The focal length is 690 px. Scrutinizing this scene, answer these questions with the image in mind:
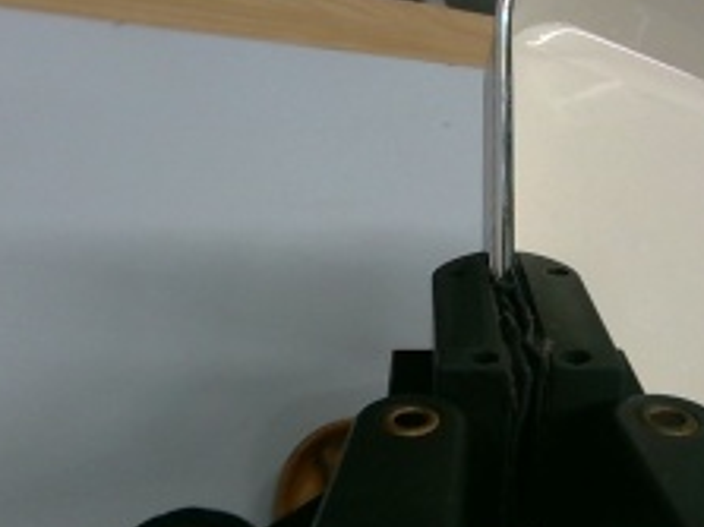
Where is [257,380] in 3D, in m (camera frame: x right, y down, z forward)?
(-0.035, 0.044, 0.263)

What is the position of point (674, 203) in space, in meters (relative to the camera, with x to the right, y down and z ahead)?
(0.088, -0.017, 0.179)

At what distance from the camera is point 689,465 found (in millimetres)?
61

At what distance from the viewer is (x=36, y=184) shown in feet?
0.930

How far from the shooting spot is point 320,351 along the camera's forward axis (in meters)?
0.279

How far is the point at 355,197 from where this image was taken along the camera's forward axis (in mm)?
341

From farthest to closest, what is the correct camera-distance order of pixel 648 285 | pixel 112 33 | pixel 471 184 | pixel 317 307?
pixel 471 184, pixel 112 33, pixel 317 307, pixel 648 285

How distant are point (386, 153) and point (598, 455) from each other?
0.306 m

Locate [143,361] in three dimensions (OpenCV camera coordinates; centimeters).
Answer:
(-7.3, 3.5, 25.3)

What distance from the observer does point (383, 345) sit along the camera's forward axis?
0.292 metres

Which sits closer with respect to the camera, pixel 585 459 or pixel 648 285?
pixel 585 459

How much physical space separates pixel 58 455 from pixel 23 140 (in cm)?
13.6

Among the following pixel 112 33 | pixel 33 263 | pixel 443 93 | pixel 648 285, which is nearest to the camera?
pixel 648 285

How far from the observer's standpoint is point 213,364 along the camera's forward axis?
26.1cm

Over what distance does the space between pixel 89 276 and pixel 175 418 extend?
0.065 m

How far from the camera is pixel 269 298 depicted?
0.287m

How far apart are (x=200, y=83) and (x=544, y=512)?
12.27 inches

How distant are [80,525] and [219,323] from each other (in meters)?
0.087

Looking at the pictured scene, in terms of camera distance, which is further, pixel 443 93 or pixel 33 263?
pixel 443 93

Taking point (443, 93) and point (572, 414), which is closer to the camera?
point (572, 414)

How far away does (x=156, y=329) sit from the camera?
0.861ft

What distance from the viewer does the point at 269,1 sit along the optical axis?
17.58 inches

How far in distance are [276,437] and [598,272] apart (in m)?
0.139
